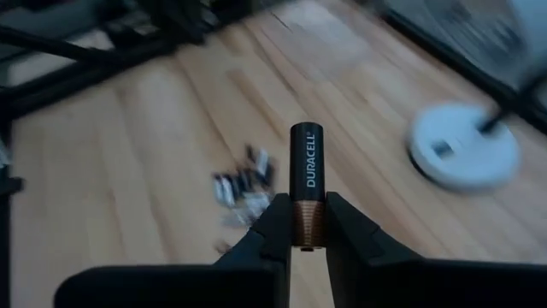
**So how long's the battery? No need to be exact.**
approximately 5 cm

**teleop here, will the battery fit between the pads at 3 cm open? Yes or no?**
yes

